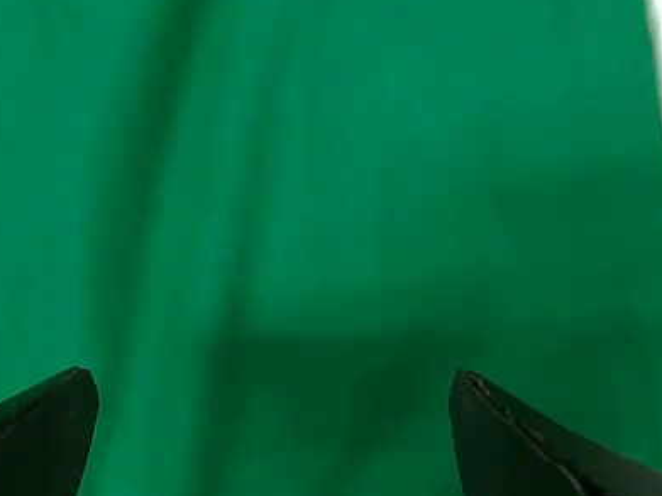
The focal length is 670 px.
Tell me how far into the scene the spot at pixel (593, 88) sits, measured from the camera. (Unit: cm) 16.8
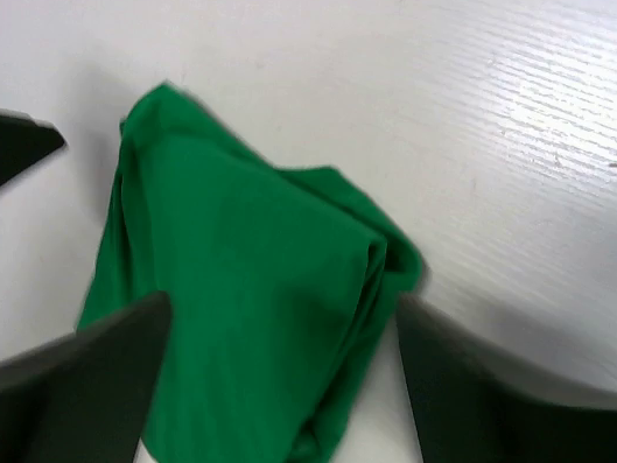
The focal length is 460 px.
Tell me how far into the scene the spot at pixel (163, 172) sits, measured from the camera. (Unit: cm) 28.4
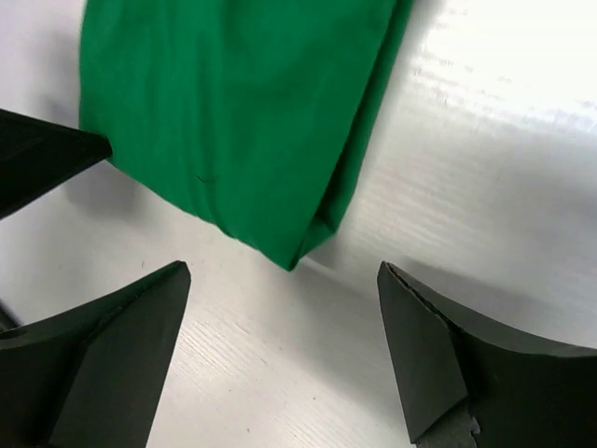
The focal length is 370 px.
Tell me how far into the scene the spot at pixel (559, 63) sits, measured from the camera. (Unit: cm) 12.0
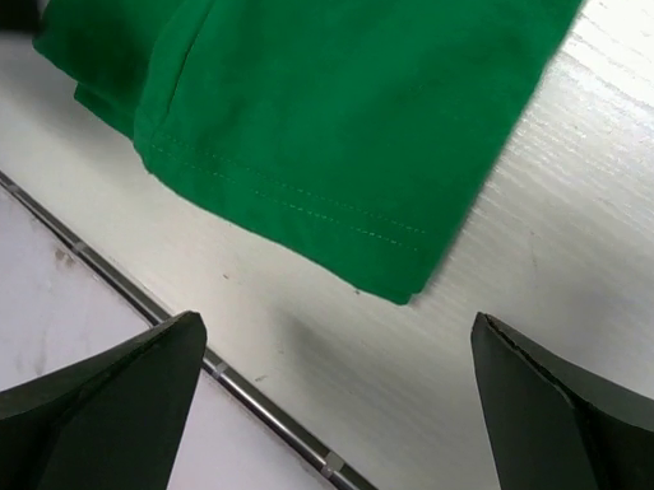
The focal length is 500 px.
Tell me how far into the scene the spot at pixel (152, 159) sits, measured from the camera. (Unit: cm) 17.9
